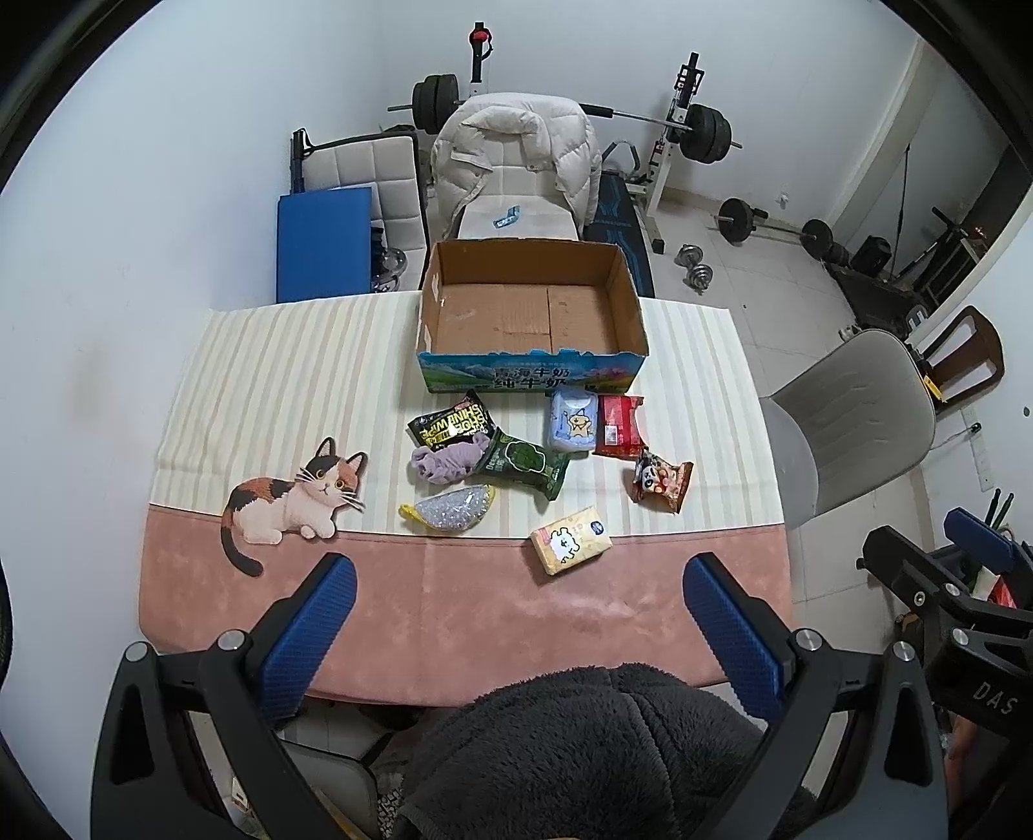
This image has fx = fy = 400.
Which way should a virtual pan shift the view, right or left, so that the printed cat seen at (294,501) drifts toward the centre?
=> left
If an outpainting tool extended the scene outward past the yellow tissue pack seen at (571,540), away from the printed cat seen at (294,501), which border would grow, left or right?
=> right
